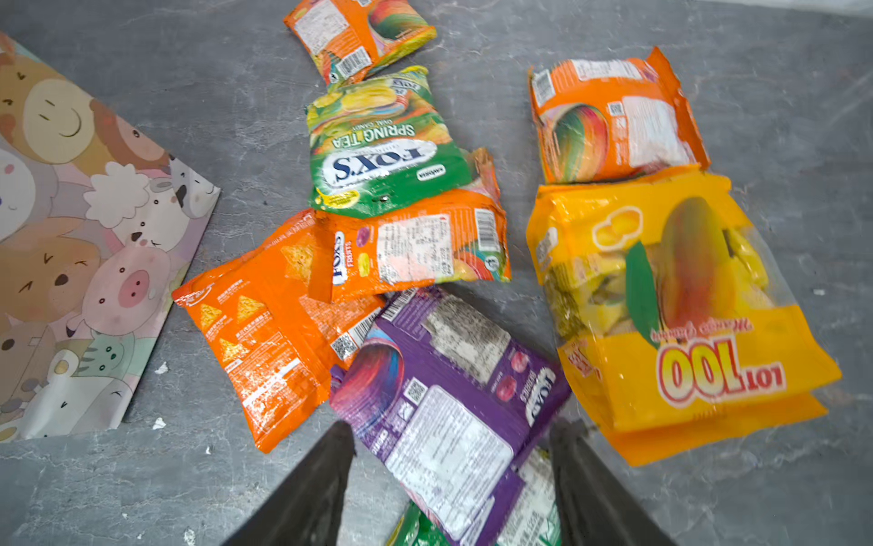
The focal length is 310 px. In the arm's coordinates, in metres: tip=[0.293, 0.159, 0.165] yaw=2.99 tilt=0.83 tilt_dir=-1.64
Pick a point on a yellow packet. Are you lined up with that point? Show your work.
Yellow packet: pixel (695, 361)
Where the gripper would land if lowered vertically: (461, 410)
Gap right in the picture ≈ 0.137 m
Gap up in the picture ≈ 0.026 m
Picture right, in the arm's axes = (cos(yaw), sin(yaw)) = (cos(2.99), sin(2.99)) = (-0.989, 0.151)
Picture up, in the arm's axes = (-sin(yaw), cos(yaw)) = (-0.151, -0.989)
Move = gap right × picture right + gap up × picture up = 0.137 × (-0.989, 0.151) + 0.026 × (-0.151, -0.989) = (-0.139, -0.005) m
Target = tip + move = (0.293, 0.159) + (-0.139, -0.005) = (0.154, 0.154) m
Distance to move = √((-0.139)² + (-0.005)²) = 0.139 m
Lined up (within 0.02 m)? 0.139 ≥ 0.02, so no
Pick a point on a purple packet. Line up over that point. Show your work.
Purple packet: pixel (450, 399)
Where the gripper would land if lowered vertically: (461, 410)
Gap right in the picture ≈ -0.007 m
Gap up in the picture ≈ 0.007 m
Picture right, in the arm's axes = (cos(yaw), sin(yaw)) = (cos(2.99), sin(2.99)) = (-0.989, 0.151)
Picture up, in the arm's axes = (-sin(yaw), cos(yaw)) = (-0.151, -0.989)
Move = gap right × picture right + gap up × picture up = -0.007 × (-0.989, 0.151) + 0.007 × (-0.151, -0.989) = (0.006, -0.008) m
Target = tip + move = (0.293, 0.159) + (0.006, -0.008) = (0.299, 0.151) m
Distance to move = √(0.006² + (-0.008)²) = 0.010 m
Lined up already (within 0.02 m)? 0.010 < 0.02, so yes
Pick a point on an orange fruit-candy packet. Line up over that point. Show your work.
Orange fruit-candy packet: pixel (614, 120)
Where the gripper would land if lowered vertically: (461, 410)
Gap right in the picture ≈ 0.132 m
Gap up in the picture ≈ 0.208 m
Picture right, in the arm's axes = (cos(yaw), sin(yaw)) = (cos(2.99), sin(2.99)) = (-0.989, 0.151)
Picture up, in the arm's axes = (-sin(yaw), cos(yaw)) = (-0.151, -0.989)
Move = gap right × picture right + gap up × picture up = 0.132 × (-0.989, 0.151) + 0.208 × (-0.151, -0.989) = (-0.162, -0.186) m
Target = tip + move = (0.293, 0.159) + (-0.162, -0.186) = (0.131, -0.027) m
Distance to move = √((-0.162)² + (-0.186)²) = 0.247 m
Lined up already (within 0.02 m)? 0.247 ≥ 0.02, so no
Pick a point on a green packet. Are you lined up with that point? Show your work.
Green packet: pixel (386, 158)
Where the gripper would land if lowered vertically: (461, 410)
Gap right in the picture ≈ -0.059 m
Gap up in the picture ≈ 0.184 m
Picture right, in the arm's axes = (cos(yaw), sin(yaw)) = (cos(2.99), sin(2.99)) = (-0.989, 0.151)
Picture up, in the arm's axes = (-sin(yaw), cos(yaw)) = (-0.151, -0.989)
Move = gap right × picture right + gap up × picture up = -0.059 × (-0.989, 0.151) + 0.184 × (-0.151, -0.989) = (0.031, -0.191) m
Target = tip + move = (0.293, 0.159) + (0.031, -0.191) = (0.324, -0.032) m
Distance to move = √(0.031² + (-0.191)²) = 0.193 m
Lined up (within 0.02 m)? 0.193 ≥ 0.02, so no
